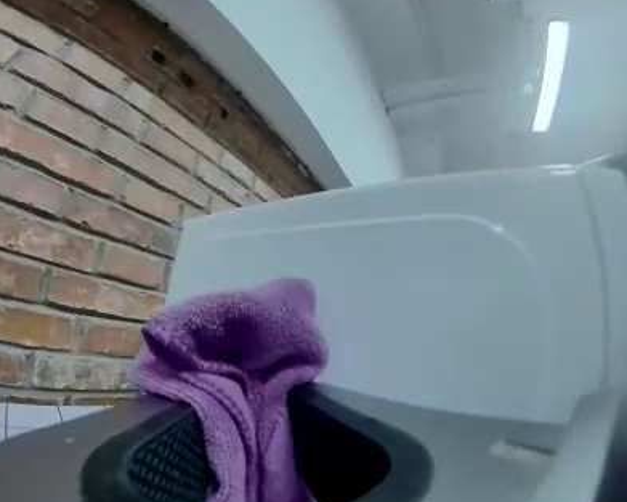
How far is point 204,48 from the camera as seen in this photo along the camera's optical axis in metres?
0.394

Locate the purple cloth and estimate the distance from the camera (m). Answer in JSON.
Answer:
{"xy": [238, 358], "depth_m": 0.091}

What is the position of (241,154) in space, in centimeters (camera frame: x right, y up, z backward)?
(-17.0, 24.3, -56.6)

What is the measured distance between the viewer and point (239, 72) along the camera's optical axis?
18.17 inches

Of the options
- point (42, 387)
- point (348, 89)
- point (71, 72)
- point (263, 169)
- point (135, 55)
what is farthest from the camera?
point (348, 89)

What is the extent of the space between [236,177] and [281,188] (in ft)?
0.645

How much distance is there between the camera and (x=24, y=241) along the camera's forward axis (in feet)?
0.547

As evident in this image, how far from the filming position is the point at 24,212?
0.548 feet

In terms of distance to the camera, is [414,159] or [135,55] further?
[414,159]

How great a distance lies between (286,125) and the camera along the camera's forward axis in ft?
2.046

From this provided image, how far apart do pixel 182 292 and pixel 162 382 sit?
12.2cm

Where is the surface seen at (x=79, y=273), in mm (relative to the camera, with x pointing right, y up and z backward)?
(-314, -28, -232)

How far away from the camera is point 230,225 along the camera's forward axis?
0.571 ft

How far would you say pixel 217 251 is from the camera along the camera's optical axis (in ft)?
0.569

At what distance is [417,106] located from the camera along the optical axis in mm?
2010

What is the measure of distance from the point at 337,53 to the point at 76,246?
1231mm

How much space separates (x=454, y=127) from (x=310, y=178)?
8.047ft
